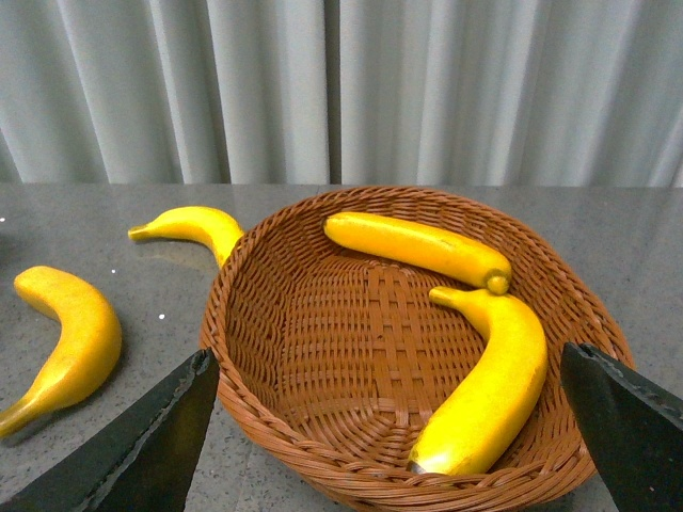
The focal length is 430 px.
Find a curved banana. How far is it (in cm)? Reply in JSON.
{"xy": [438, 250], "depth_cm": 37.6}
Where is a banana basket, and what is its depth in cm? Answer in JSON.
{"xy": [335, 349], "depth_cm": 31.5}
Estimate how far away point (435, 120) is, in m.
0.607
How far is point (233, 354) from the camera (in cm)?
25.3
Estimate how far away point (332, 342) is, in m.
0.322
